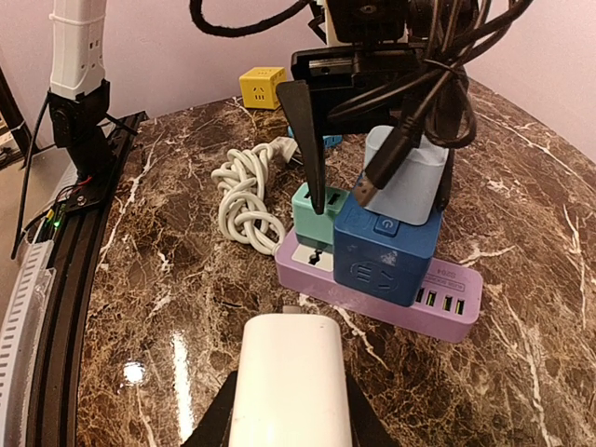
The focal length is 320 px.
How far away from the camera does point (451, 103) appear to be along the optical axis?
0.130 m

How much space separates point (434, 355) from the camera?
0.200 m

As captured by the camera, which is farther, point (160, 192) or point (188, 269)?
point (160, 192)

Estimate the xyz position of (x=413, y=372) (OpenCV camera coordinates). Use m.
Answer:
(0.087, 0.103, 0.194)

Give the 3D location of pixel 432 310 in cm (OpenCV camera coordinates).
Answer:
(9.6, 5.8, 19.5)

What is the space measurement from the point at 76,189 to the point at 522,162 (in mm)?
627

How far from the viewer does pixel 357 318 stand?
231 millimetres

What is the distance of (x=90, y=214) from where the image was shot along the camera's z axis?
363mm

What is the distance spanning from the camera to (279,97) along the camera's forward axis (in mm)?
180

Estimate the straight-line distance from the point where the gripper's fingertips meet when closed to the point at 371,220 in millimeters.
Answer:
113

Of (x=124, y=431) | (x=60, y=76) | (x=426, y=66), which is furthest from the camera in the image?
(x=60, y=76)

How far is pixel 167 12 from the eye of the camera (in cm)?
47.6

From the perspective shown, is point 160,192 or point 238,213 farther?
point 160,192

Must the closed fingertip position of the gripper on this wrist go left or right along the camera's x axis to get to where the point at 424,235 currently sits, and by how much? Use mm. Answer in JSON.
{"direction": "right", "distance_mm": 75}

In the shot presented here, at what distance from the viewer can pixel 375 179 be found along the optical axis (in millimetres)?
144

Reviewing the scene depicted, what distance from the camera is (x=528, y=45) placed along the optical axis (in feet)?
1.379

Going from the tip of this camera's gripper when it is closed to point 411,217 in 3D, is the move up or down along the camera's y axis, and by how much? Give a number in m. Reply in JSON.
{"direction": "up", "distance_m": 0.056}

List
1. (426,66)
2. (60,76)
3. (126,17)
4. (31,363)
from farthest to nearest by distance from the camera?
(126,17) → (60,76) → (31,363) → (426,66)

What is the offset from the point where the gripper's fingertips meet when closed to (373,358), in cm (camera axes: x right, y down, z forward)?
(5.9, 4.3, 11.3)

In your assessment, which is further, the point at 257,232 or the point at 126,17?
the point at 126,17

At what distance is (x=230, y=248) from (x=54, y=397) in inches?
8.54

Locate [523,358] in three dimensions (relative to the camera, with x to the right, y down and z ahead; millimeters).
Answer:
(178, 101, 182)

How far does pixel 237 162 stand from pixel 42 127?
551mm

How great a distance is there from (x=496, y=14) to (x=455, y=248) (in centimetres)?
56.5

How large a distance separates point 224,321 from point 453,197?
262mm

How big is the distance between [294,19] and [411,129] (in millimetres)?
553

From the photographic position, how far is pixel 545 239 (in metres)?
0.255
